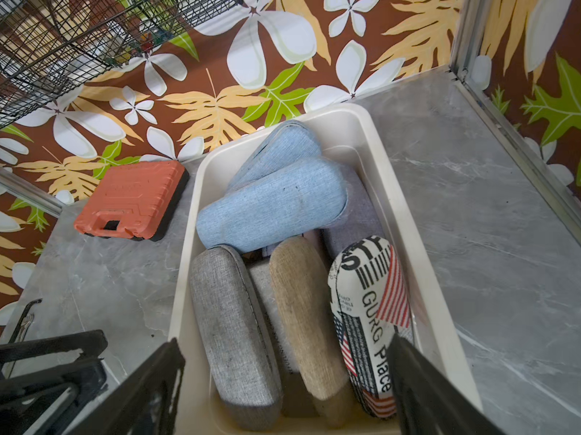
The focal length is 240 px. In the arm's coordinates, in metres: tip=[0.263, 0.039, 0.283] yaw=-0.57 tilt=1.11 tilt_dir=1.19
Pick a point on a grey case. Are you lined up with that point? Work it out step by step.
Grey case: pixel (232, 328)
Where the gripper would land if lowered vertically: (336, 379)
Gap right in the picture ≈ -0.082 m
Gap up in the picture ≈ 0.035 m
Picture right, in the arm's axes = (cos(yaw), sin(yaw)) = (cos(-0.57), sin(-0.57)) = (0.842, -0.540)
Picture up, in the arm's axes = (-sin(yaw), cos(yaw)) = (0.540, 0.842)
Move = gap right * picture right + gap up * picture up = -0.082 * (0.842, -0.540) + 0.035 * (0.540, 0.842) = (-0.050, 0.074) m
Target = tip + move = (0.263, 0.039) + (-0.050, 0.074) = (0.213, 0.113) m
Length of the move = sqrt((-0.050)^2 + 0.074^2) = 0.089 m
Lined up (within 0.02 m)? 0.089 >= 0.02, so no
